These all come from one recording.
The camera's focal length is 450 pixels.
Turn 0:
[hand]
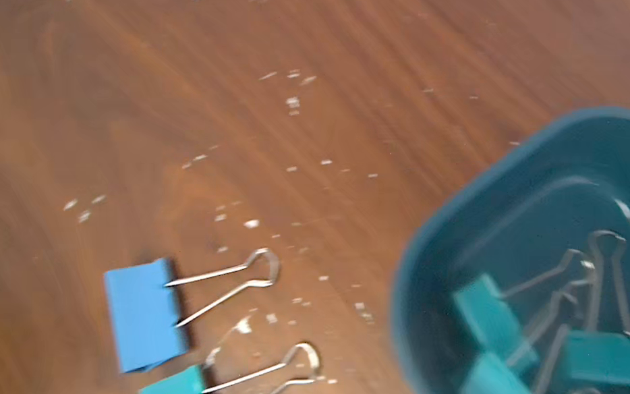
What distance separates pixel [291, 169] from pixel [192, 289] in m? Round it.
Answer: They're about 0.09m apart.
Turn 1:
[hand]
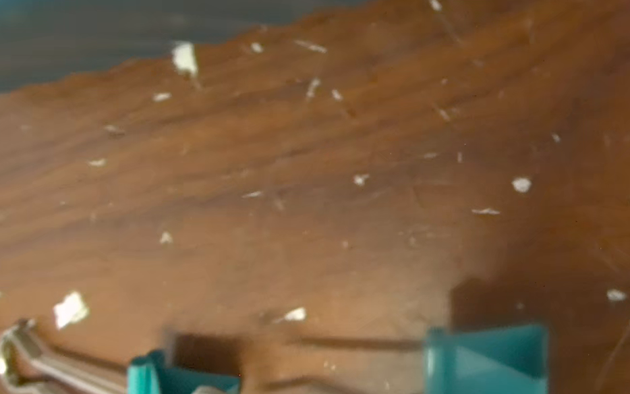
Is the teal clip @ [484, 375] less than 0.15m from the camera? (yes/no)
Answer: Yes.
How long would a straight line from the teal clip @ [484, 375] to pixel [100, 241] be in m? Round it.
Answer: That's roughly 0.11m.
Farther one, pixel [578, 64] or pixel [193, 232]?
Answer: Pixel [193, 232] sits farther back.
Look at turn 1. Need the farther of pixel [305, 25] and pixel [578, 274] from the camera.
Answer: Pixel [305, 25] lies farther out.
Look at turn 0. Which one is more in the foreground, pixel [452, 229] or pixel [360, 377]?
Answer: The nearer one is pixel [452, 229].
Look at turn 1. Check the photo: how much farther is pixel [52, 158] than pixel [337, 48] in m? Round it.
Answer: Looks like 0.05m.
